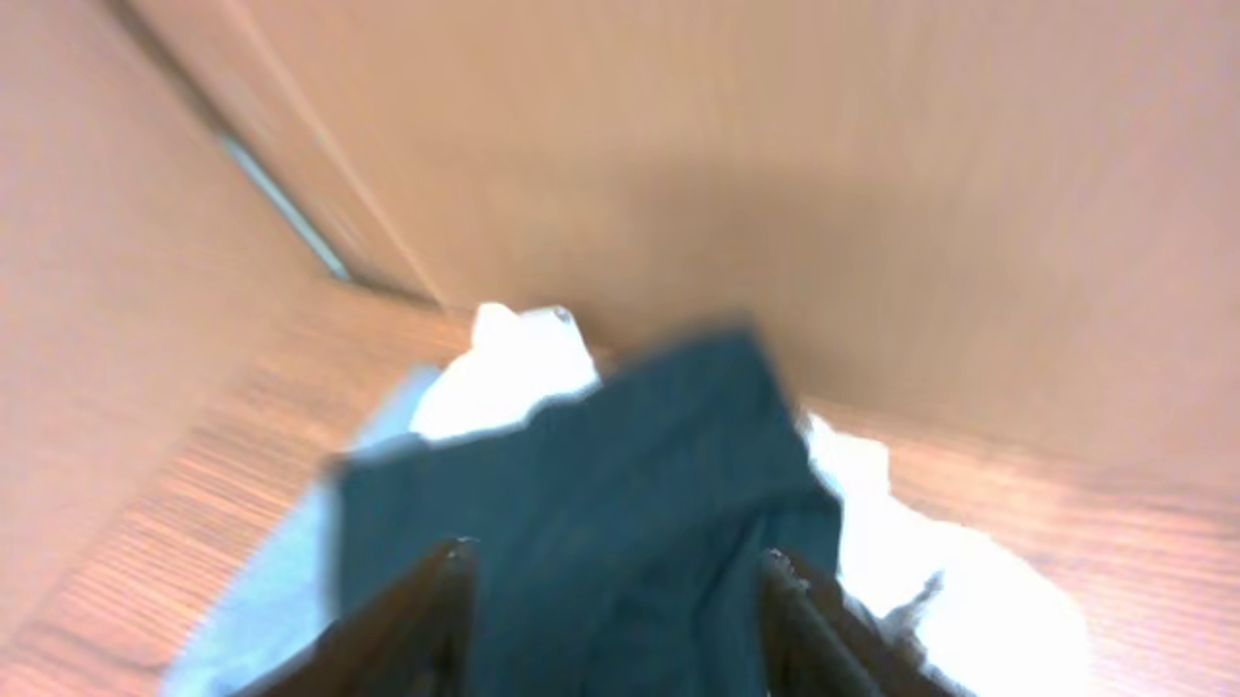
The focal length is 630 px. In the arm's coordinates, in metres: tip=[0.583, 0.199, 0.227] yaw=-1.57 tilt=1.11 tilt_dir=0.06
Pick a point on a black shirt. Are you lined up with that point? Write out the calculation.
Black shirt: pixel (603, 523)
Where the gripper would land if lowered straight down: below the picture
Gap right in the picture ~ -0.017 m
Gap up in the picture ~ 0.051 m
Picture right, in the arm's axes = (cos(yaw), sin(yaw)) = (cos(-1.57), sin(-1.57)) = (0.001, -1.000)
Picture up, in the arm's axes = (-sin(yaw), cos(yaw)) = (1.000, 0.001)
Move = gap right * picture right + gap up * picture up = -0.017 * (0.001, -1.000) + 0.051 * (1.000, 0.001) = (0.051, 0.017) m
New position = tip + move = (0.583, 0.199) + (0.051, 0.017) = (0.634, 0.216) m
Distance to move = sqrt(0.051**2 + 0.017**2) = 0.054 m
Lined up (within 0.02 m)? 0.054 >= 0.02, so no
